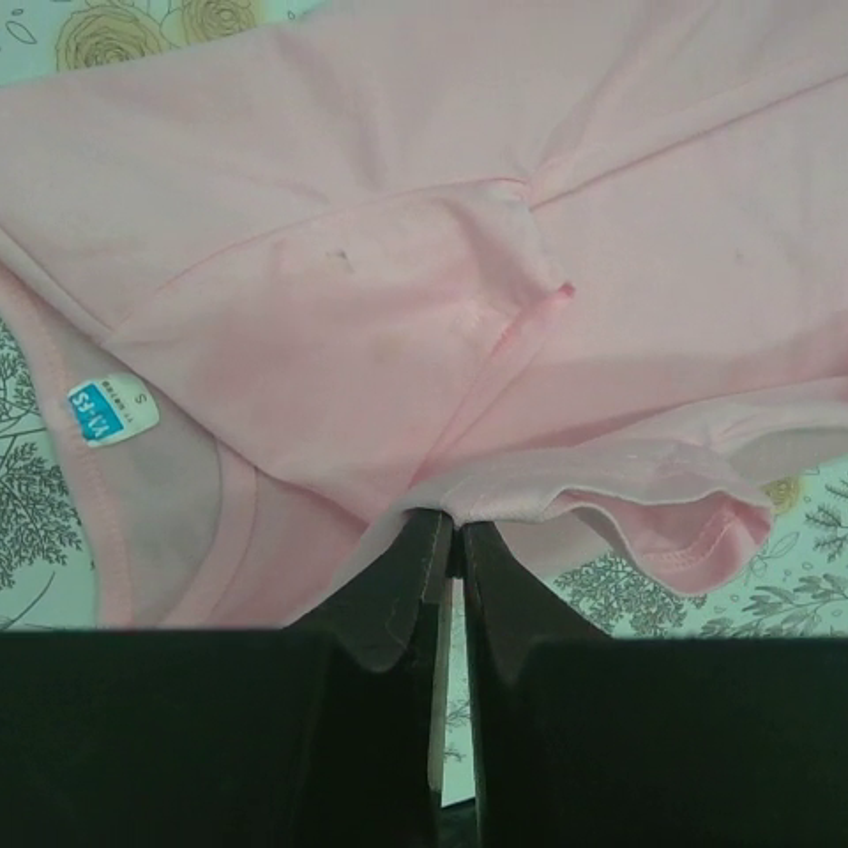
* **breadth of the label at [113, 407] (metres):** 0.027
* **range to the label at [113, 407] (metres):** 0.262
